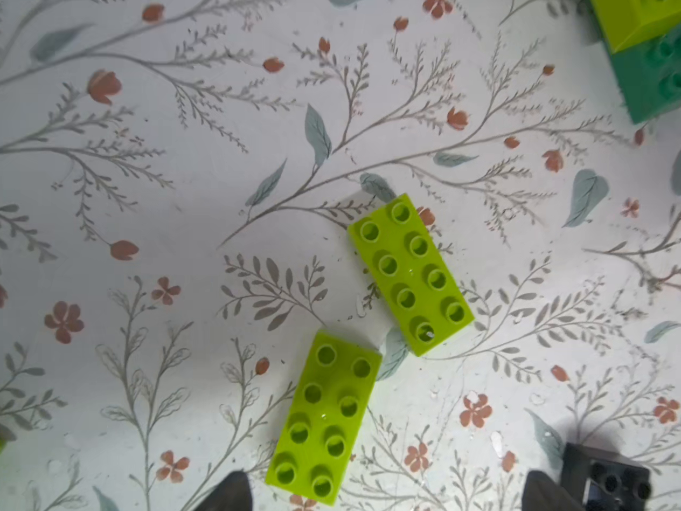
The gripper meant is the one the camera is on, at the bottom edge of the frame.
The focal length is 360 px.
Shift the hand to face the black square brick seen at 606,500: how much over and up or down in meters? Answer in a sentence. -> The move is 0.099 m to the right and 0.070 m down.
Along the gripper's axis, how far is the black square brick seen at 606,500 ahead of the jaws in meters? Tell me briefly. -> 0.044 m or so.
